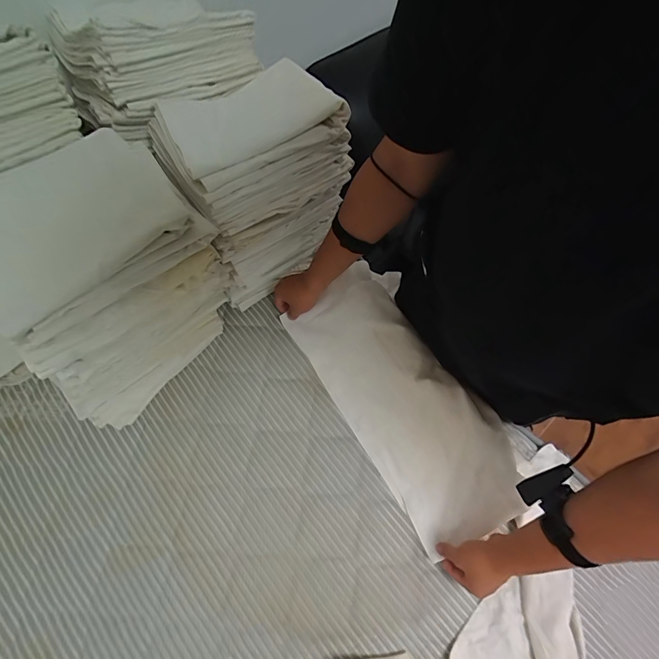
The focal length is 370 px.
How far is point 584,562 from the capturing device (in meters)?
0.427

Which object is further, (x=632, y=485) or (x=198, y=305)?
(x=198, y=305)

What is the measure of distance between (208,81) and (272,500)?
0.732 metres

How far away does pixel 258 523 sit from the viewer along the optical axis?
0.646 m

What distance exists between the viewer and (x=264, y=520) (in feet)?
2.127

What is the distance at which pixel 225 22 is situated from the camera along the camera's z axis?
574 millimetres

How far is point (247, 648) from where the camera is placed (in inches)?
22.78

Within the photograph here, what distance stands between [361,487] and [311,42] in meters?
0.905

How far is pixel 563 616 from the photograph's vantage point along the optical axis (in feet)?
1.849

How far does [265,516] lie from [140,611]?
0.229 metres

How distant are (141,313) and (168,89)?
0.365 meters

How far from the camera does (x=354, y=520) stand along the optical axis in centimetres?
66.2

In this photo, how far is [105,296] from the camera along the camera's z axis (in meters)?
0.475

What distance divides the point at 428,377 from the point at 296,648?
48.5 cm

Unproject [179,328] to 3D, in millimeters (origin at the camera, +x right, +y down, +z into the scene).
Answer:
(-259, -2, 633)

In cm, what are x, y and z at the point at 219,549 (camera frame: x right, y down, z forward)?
(-18.8, 37.5, 62.6)

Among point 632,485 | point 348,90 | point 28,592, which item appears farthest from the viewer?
point 348,90

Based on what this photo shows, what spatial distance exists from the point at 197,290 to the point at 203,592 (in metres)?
0.494

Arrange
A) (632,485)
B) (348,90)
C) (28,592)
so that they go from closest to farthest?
(632,485) < (28,592) < (348,90)

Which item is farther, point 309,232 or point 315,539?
point 309,232

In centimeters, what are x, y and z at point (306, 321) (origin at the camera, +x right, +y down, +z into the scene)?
(-4.8, -1.8, 78.0)

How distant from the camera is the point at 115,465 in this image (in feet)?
2.117

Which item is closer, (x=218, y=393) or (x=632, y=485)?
(x=632, y=485)
